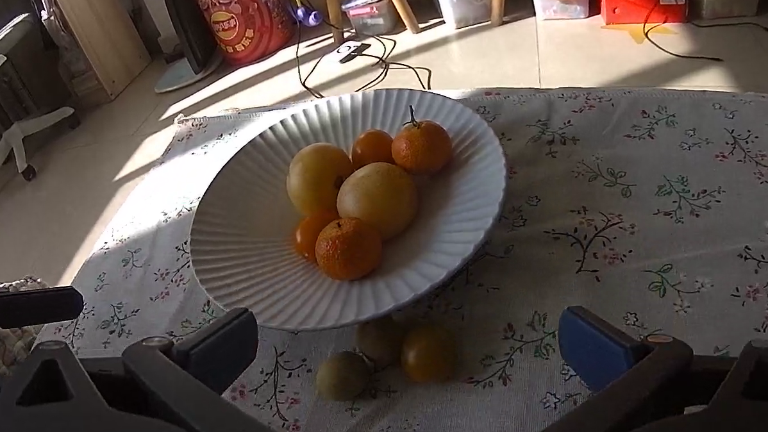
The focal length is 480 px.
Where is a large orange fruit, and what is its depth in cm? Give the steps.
Pixel: (349, 247)
Opposite edges: (315, 249), (382, 249)
Span in pixels = 382 − 315 = 67 px
Actual span ≈ 3.6 cm
Distance from the camera = focal length × actual span / span in pixels = 480 × 3.6 / 67 = 25.8 cm
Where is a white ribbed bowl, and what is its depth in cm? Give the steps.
Pixel: (245, 261)
Opposite edges: (205, 289), (490, 129)
Span in pixels = √((490 − 205)² + (289 − 129)²) = 327 px
Actual span ≈ 19.9 cm
Distance from the camera = focal length × actual span / span in pixels = 480 × 19.9 / 327 = 29.2 cm
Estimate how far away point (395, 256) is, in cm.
27.0
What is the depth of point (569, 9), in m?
1.072
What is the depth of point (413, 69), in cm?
107.4
